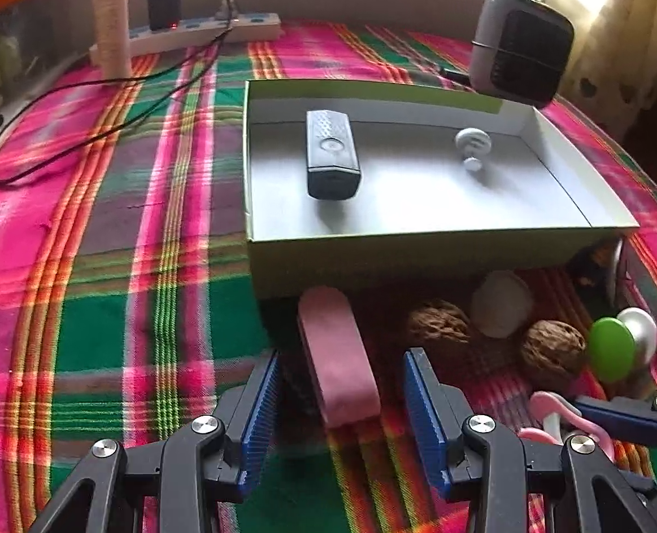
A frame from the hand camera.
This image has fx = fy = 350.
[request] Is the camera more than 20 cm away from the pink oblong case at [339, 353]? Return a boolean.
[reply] False
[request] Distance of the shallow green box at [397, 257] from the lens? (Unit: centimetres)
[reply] 13.4 cm
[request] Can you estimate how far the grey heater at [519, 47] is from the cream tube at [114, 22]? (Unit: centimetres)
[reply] 40.4 cm
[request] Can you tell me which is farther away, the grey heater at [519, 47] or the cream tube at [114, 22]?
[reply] The grey heater
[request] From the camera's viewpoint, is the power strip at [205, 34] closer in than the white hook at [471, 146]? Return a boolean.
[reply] False
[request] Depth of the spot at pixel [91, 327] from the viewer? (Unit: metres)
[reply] 0.124 m
